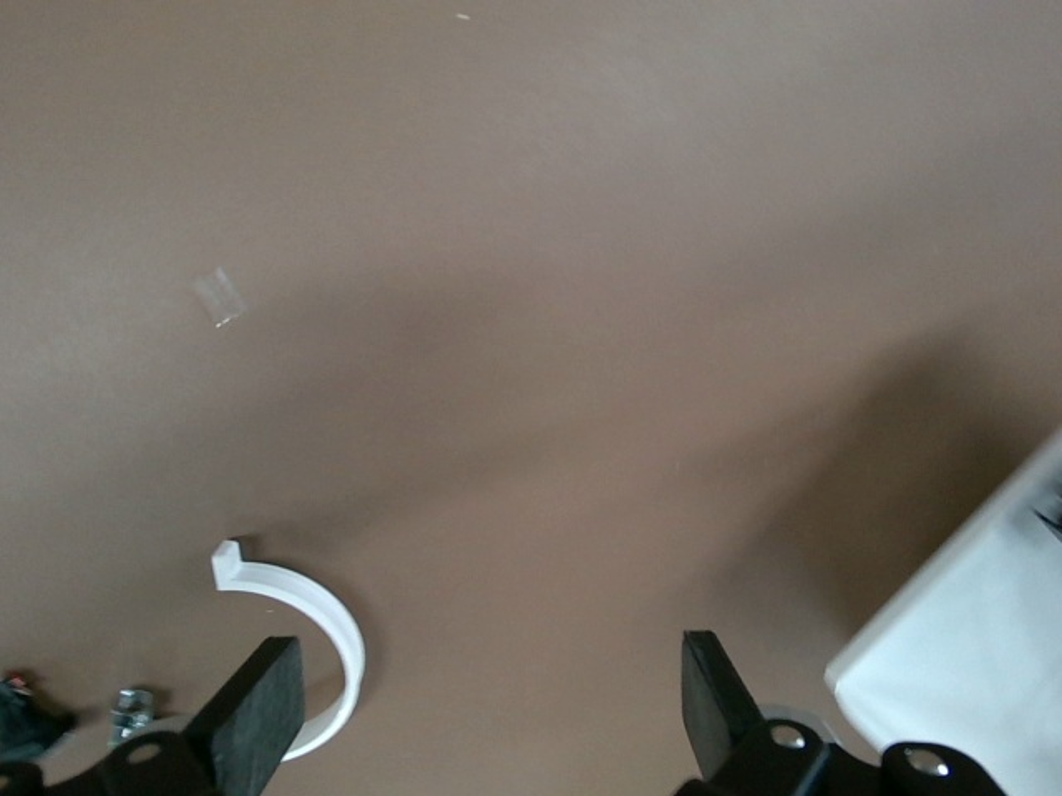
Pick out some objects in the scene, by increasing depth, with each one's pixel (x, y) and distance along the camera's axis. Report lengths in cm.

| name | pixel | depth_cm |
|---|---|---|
| clear tape piece | [216, 291] | 38.6 |
| white curved plastic hook | [307, 596] | 44.6 |

